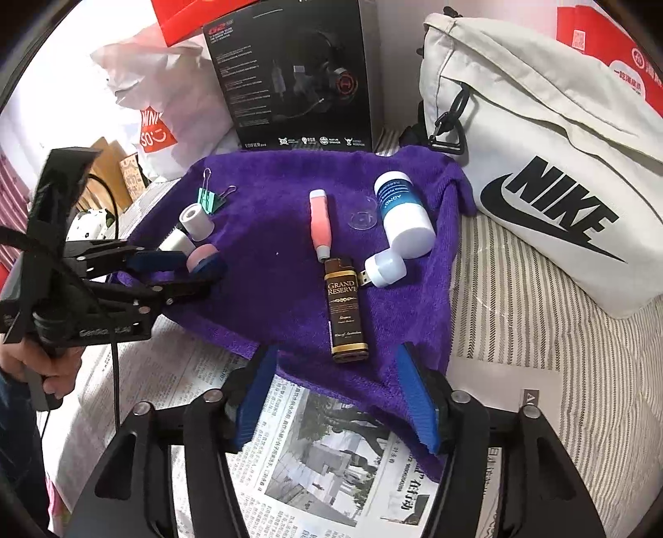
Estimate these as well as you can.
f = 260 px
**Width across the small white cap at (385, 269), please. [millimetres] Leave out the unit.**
26

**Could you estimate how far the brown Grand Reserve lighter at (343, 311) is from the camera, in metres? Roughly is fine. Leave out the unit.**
0.17

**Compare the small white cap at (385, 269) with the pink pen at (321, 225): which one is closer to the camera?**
small white cap

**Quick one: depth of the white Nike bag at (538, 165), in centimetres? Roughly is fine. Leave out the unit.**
13

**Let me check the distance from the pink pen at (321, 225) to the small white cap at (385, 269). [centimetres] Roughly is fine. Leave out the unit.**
7

